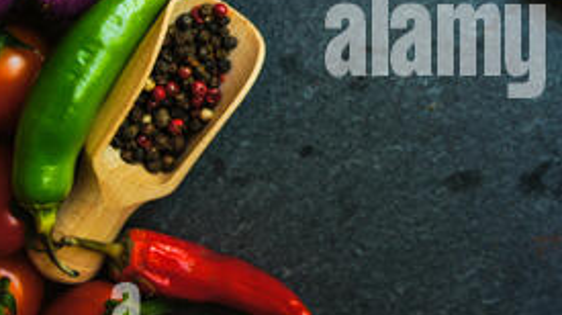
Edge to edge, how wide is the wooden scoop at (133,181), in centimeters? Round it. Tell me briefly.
Best guess: 3 cm.

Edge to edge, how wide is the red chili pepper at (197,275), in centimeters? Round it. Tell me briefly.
About 2 cm, judging by the image.

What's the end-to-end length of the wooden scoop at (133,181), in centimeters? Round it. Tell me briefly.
Estimated 11 cm.

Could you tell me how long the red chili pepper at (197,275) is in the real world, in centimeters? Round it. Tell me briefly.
It's about 9 cm long.

